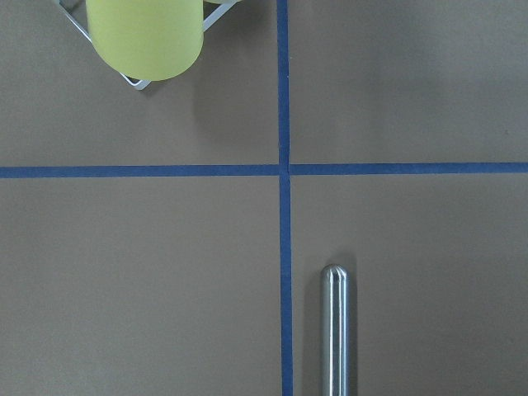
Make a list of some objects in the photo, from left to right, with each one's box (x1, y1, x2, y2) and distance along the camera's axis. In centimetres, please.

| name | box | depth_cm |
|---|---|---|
| white wire rack | [54, 0, 236, 90] | 33.8 |
| yellow-green cup | [87, 0, 204, 81] | 23.1 |
| silver metal rod | [322, 265, 349, 396] | 33.9 |

